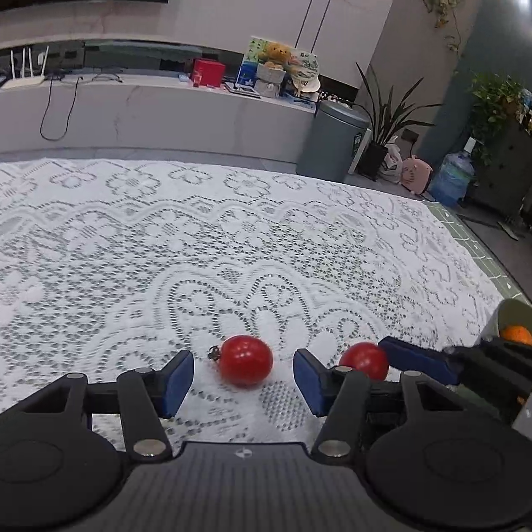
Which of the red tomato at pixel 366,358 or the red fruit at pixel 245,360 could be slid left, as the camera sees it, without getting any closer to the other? the red fruit
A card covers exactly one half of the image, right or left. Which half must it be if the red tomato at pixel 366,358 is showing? left
